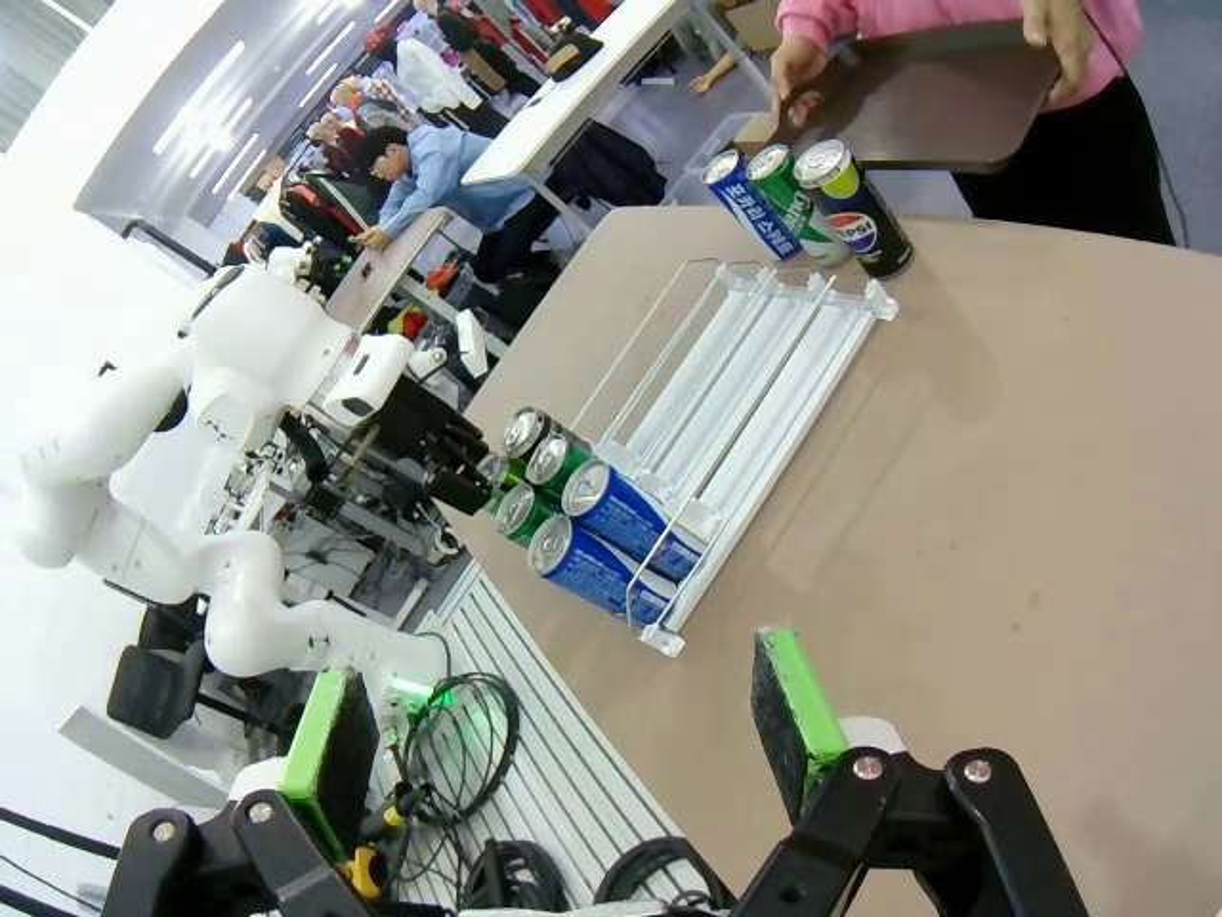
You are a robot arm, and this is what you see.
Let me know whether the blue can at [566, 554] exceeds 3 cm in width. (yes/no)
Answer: Yes
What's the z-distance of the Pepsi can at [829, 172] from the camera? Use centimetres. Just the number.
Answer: 54.4
